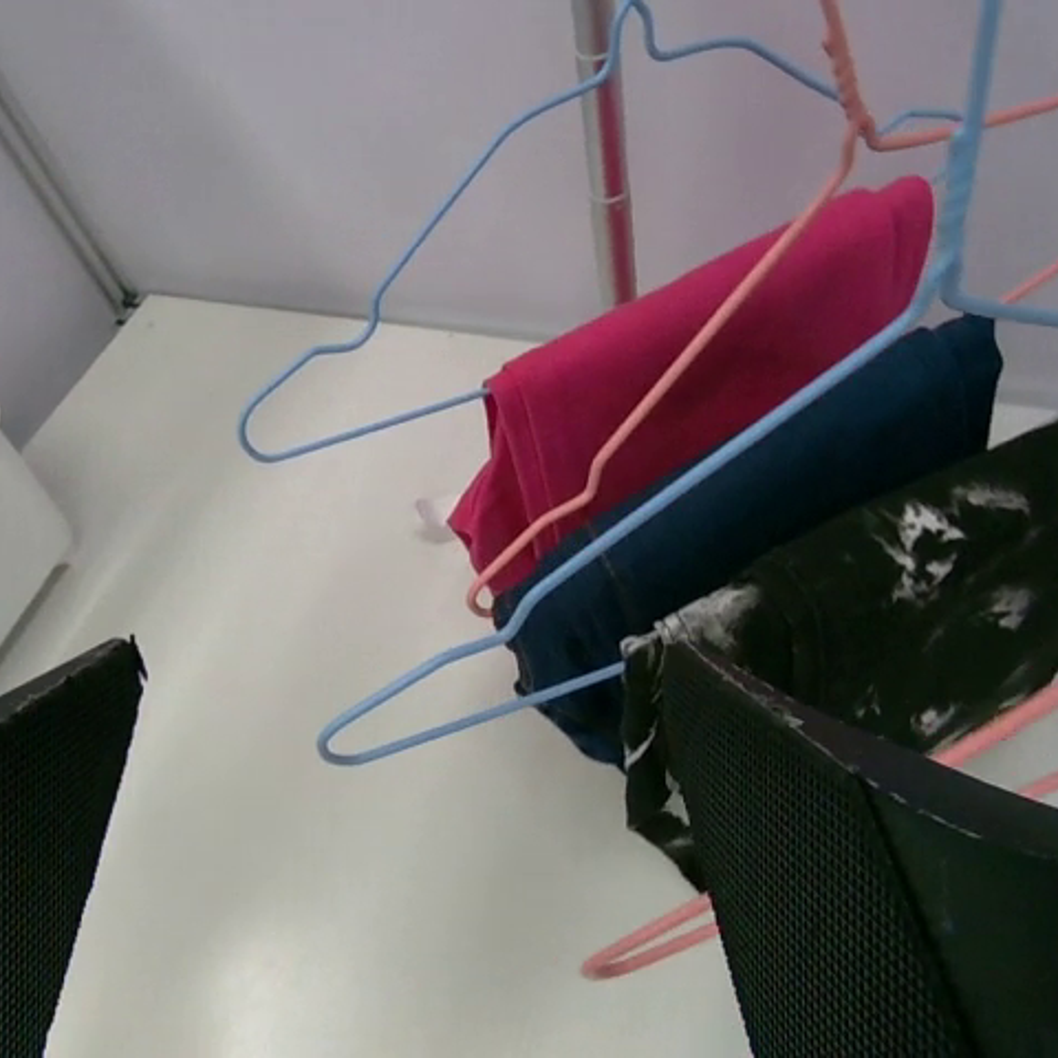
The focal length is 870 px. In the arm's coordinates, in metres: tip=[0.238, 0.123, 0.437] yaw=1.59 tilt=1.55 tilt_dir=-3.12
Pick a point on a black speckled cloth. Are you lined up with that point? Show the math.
Black speckled cloth: pixel (918, 616)
Spot straight below the gripper: (593, 1047)
Offset right in the picture ≈ 0.150 m
Offset up in the picture ≈ 0.096 m
Picture right, in the arm's axes = (cos(yaw), sin(yaw)) = (cos(1.59), sin(1.59)) = (-0.019, 1.000)
Picture up, in the arm's axes = (-sin(yaw), cos(yaw)) = (-1.000, -0.019)
Move = offset right × picture right + offset up × picture up = 0.150 × (-0.019, 1.000) + 0.096 × (-1.000, -0.019) = (-0.099, 0.148) m
Goal = tip + move = (0.238, 0.123) + (-0.099, 0.148) = (0.139, 0.271) m
Length of the move = √((-0.099)² + 0.148²) = 0.178 m
Lined up (within 0.02 m)? 0.178 ≥ 0.02, so no
